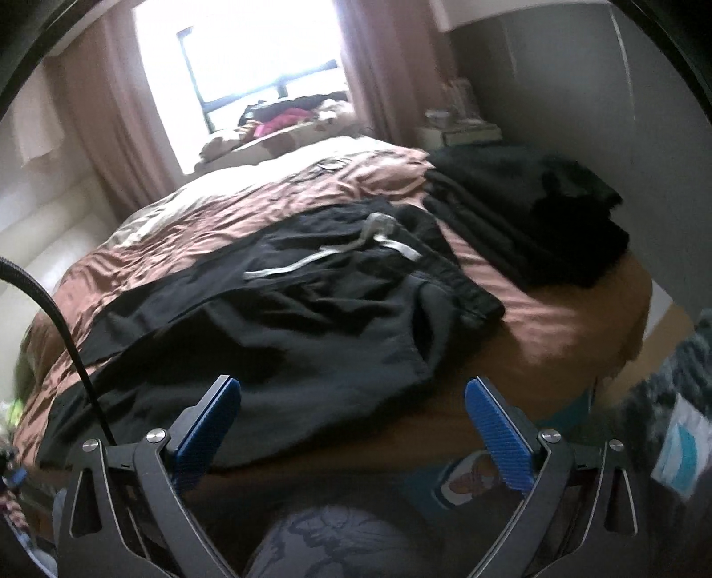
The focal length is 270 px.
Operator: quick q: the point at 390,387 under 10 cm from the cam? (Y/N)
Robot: N
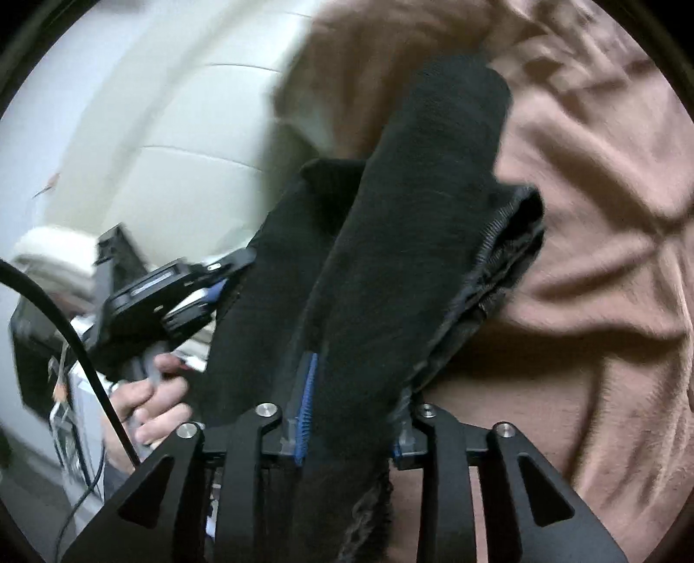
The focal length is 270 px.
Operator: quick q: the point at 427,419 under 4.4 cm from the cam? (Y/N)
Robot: N
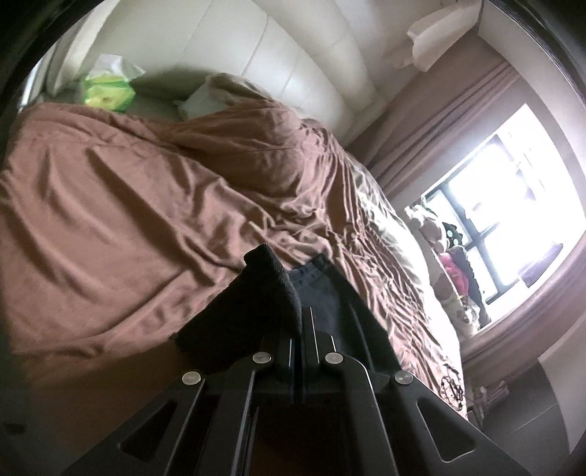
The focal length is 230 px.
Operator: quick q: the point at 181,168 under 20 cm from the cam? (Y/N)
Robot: N
